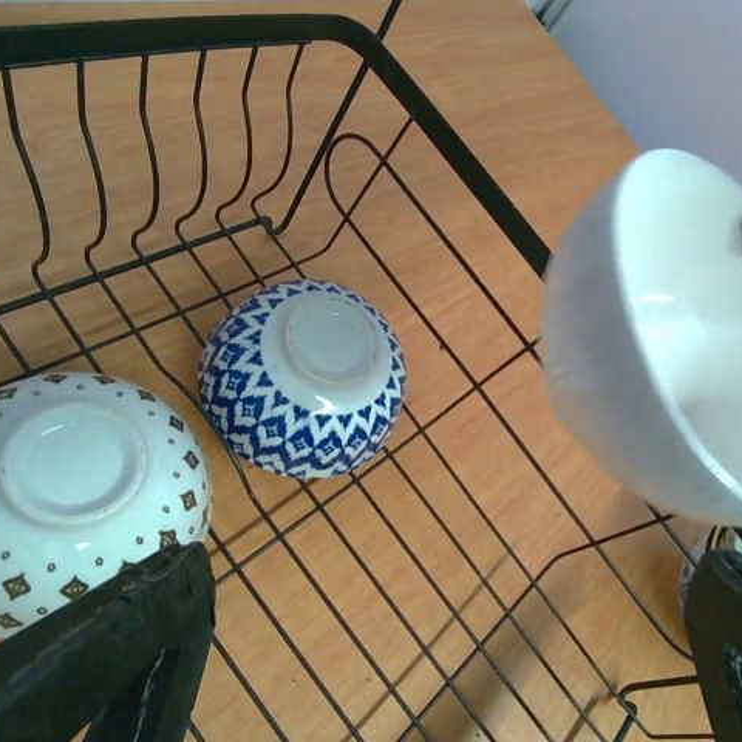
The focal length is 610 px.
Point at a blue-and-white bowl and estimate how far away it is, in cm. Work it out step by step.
Position in the image: (303, 364)
Edge pixels: (211, 335), (395, 419)
Size in pixels = √((395 − 211)² + (419 − 335)²) = 202 px
Actual size ≈ 10.7 cm
Distance = focal length × actual size / size in pixels = 610 × 10.7 / 202 = 32.3 cm
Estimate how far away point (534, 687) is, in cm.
36.3
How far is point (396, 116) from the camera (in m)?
0.531
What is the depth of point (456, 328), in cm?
45.8
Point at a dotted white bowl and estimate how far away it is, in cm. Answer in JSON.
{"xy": [81, 472], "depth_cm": 22.8}
